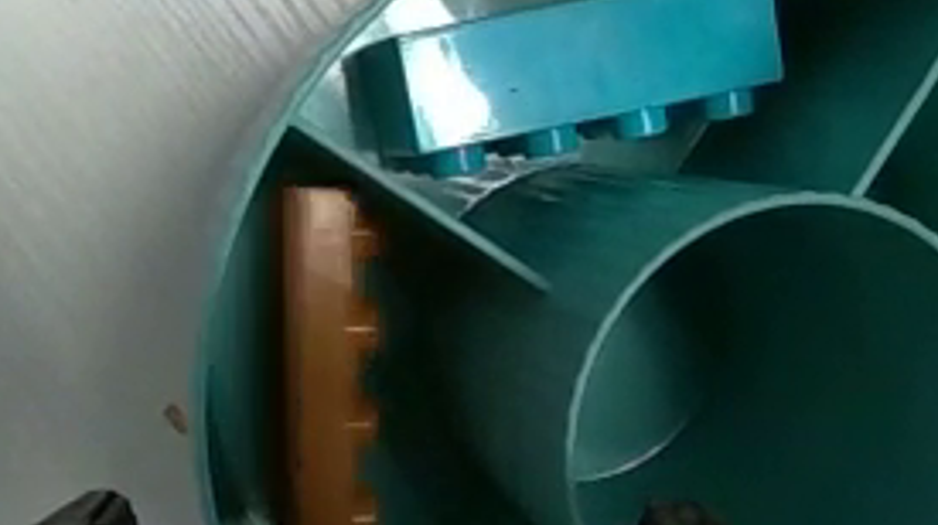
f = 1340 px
the cyan lego brick near [533, 83] length estimate (inches): 2.7
breadth of the cyan lego brick near [533, 83] (inches): 0.8
the cyan lego brick near [533, 83] camera range (inches): 8.3
